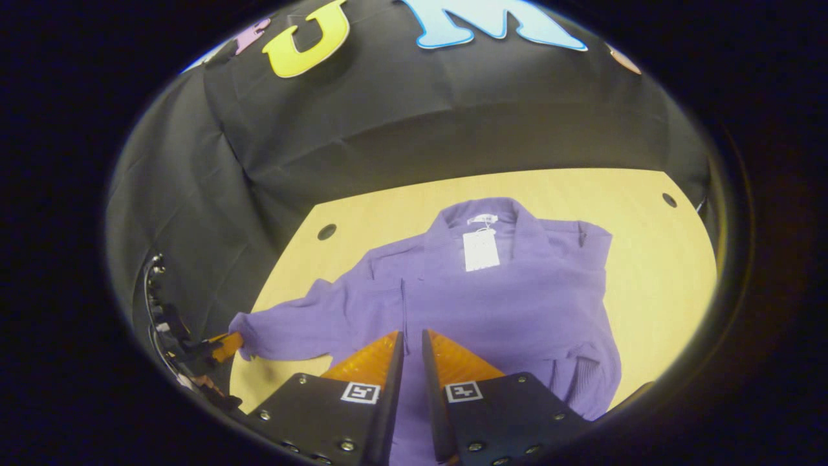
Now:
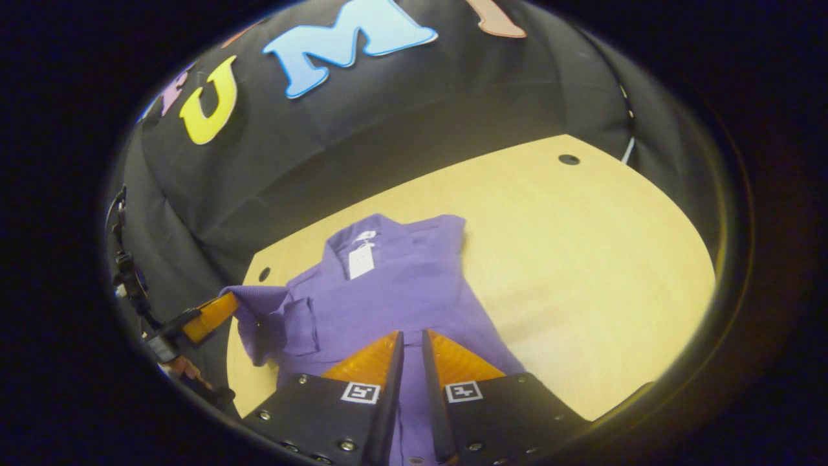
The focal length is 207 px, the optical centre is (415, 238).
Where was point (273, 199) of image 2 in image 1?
[362, 150]
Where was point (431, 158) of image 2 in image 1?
[557, 154]
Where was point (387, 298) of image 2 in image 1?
[526, 303]
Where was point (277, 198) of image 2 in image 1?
[369, 149]
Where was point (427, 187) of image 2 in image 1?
[550, 183]
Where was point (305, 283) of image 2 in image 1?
[394, 257]
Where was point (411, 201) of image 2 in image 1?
[535, 193]
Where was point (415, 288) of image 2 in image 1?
[561, 297]
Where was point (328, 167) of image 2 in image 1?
[448, 129]
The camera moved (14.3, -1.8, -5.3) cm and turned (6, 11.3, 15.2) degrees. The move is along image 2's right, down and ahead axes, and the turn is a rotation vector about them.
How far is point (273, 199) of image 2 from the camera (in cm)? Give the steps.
In image 1: (362, 150)
Lens distortion: too large to triangulate
Depth: about 49.9 cm
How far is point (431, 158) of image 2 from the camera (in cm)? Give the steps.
In image 1: (557, 154)
Lens distortion: too large to triangulate
Depth: about 48.4 cm
